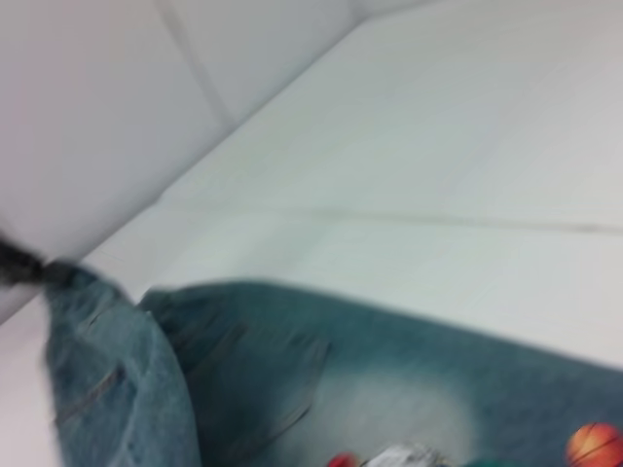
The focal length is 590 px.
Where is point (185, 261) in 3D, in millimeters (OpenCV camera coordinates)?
(-163, 32, 731)

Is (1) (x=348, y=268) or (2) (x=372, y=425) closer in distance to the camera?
(2) (x=372, y=425)

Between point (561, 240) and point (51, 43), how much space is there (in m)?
0.746

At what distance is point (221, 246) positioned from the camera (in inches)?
28.22

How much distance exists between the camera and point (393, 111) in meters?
0.817

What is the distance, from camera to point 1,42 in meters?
0.808

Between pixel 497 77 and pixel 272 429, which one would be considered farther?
pixel 497 77

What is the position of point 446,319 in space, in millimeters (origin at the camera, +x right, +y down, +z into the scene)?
(94, 61, 429)

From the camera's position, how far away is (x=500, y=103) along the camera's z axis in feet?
2.220

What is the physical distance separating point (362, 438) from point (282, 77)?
882 millimetres

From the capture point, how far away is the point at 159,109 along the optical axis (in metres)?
0.978

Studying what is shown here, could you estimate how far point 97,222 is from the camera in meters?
0.936

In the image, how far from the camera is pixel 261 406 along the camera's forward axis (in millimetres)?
443

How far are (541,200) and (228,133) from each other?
27.49 inches

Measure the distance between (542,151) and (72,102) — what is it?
2.200ft

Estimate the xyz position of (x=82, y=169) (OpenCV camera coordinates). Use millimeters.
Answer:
(-359, -100, 908)

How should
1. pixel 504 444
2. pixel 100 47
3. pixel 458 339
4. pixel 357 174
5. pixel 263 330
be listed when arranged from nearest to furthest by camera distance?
pixel 504 444
pixel 458 339
pixel 263 330
pixel 357 174
pixel 100 47

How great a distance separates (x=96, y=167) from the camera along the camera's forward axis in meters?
0.924

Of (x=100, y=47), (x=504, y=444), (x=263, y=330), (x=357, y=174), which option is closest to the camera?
(x=504, y=444)

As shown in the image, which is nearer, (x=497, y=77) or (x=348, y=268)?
(x=348, y=268)

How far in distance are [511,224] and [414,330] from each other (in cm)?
12.9

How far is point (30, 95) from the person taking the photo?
84.2cm

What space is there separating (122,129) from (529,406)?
785mm
